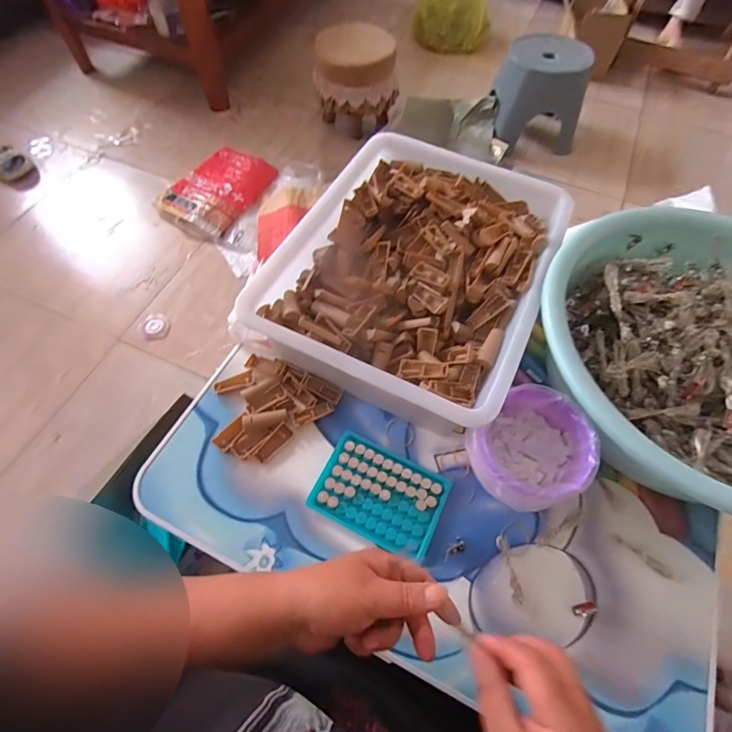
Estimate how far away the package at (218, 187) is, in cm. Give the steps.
Opposite edges: (250, 155), (184, 223)
True size ≈ 32.0 cm
Apparent size = √((250 − 184)² + (223 − 155)²) = 95 px
Focal length ≈ 420 px
Depth = focal length × true size / apparent size = 420 × 32.0 / 95 = 141.5 cm
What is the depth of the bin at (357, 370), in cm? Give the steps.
Opposite edges: (244, 286), (507, 395)
True size ≈ 36.3 cm
Apparent size = √((507 − 244)² + (395 − 286)²) = 285 px
Depth = focal length × true size / apparent size = 420 × 36.3 / 285 = 53.5 cm
